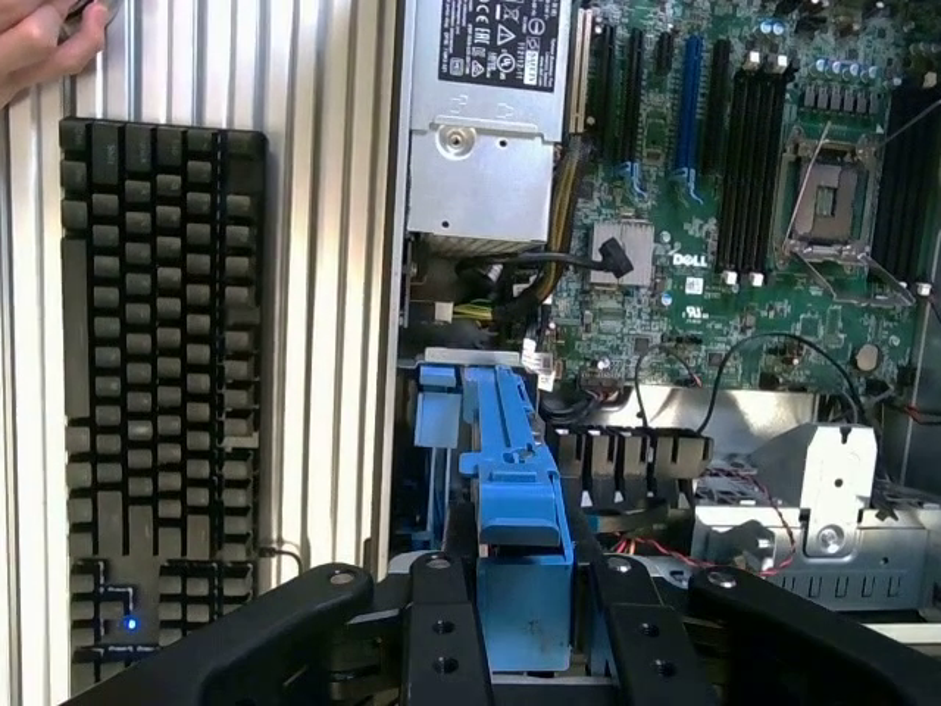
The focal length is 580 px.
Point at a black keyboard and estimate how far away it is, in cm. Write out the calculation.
Position in the image: (162, 202)
Endpoints: (66, 405), (258, 405)
Span in pixels = 258 − 66 = 192 px
Physical span ≈ 12.2 cm
Distance = focal length × physical span / span in pixels = 580 × 12.2 / 192 = 36.9 cm
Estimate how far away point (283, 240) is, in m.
0.404
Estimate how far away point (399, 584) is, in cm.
11.3
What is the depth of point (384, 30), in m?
0.398
